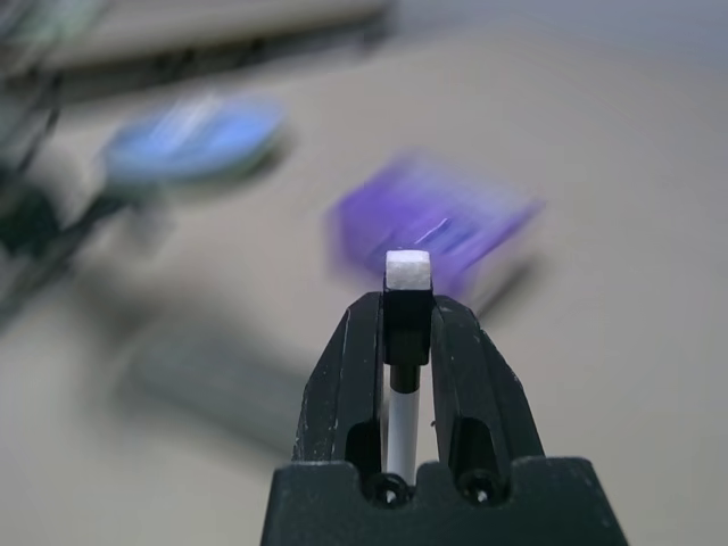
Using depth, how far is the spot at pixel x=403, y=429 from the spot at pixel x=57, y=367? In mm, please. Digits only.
254
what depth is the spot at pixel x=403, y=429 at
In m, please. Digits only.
0.138
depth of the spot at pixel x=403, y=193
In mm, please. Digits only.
315
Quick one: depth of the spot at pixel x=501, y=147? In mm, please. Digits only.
509
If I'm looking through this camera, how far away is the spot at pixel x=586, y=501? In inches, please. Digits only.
2.3
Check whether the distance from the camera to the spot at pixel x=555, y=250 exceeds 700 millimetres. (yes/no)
no
